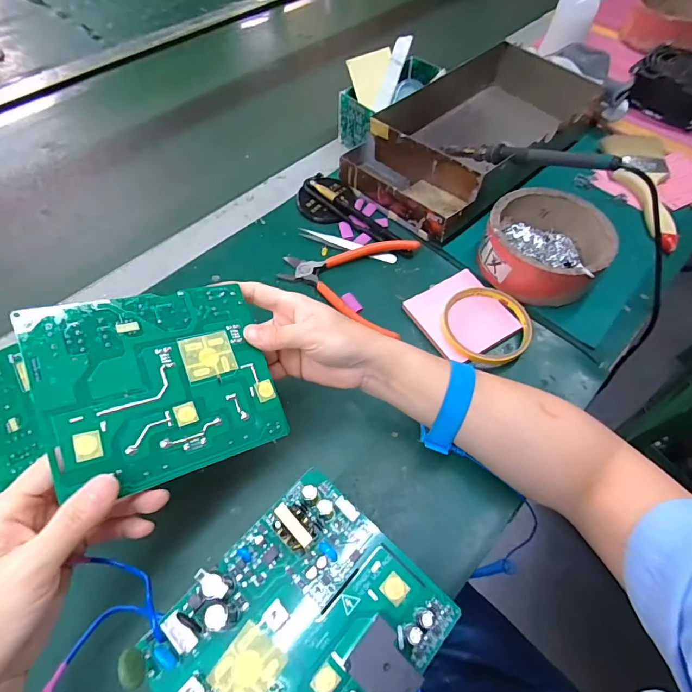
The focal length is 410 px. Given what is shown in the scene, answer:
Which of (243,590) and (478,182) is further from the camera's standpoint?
(478,182)

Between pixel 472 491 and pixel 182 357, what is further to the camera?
pixel 472 491

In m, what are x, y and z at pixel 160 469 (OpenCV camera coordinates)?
(-0.107, 0.071, 0.236)

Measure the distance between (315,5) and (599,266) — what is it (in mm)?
1254

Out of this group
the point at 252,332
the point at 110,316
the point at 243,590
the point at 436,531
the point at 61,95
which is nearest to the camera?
the point at 243,590

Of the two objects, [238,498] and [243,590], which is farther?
[238,498]

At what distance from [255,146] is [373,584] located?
1.809ft

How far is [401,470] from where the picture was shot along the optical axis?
13.29 inches

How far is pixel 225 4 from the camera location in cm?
80.7

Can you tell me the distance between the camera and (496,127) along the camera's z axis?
0.562 metres

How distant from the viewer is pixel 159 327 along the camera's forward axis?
260 millimetres

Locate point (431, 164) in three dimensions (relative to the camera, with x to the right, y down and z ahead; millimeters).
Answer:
(94, -200, 452)

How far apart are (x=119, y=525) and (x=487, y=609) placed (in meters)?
0.444

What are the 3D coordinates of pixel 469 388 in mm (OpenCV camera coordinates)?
(90, 31, 298)

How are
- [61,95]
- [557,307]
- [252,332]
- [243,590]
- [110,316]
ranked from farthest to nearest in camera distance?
[61,95], [557,307], [252,332], [110,316], [243,590]

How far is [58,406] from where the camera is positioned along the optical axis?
0.220 metres

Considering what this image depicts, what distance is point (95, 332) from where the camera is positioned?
0.789ft

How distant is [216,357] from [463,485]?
0.216 meters

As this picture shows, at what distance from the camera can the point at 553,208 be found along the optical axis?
0.449 metres

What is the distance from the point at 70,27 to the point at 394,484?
946mm

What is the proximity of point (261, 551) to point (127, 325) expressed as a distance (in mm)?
156

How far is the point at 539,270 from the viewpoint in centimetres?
38.2

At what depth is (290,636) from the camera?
0.213m
